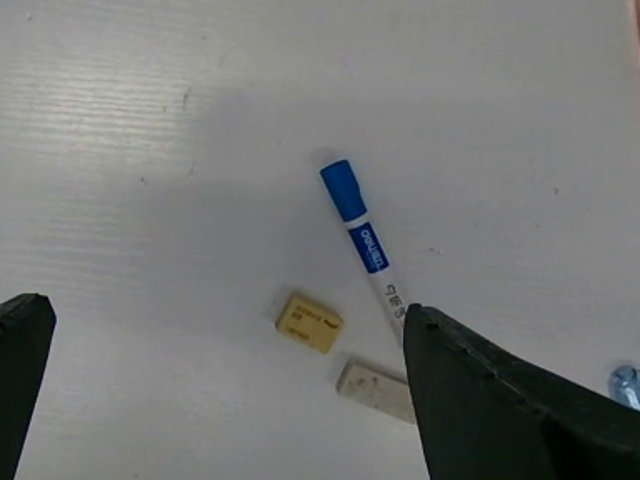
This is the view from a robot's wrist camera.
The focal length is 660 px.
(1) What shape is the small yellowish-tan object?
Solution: It is a small rectangular block.
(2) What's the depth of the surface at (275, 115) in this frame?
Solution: 35.3 centimetres
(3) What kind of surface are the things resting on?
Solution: A plain whitish tabletop
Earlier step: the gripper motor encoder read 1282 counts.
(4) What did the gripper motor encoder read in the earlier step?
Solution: 1282 counts
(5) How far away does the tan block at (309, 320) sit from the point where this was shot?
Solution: 36.5 centimetres
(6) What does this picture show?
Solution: A blue and white marker lies near two small blocks that look like erasers, with dark gripper fingers at the edges of the view.
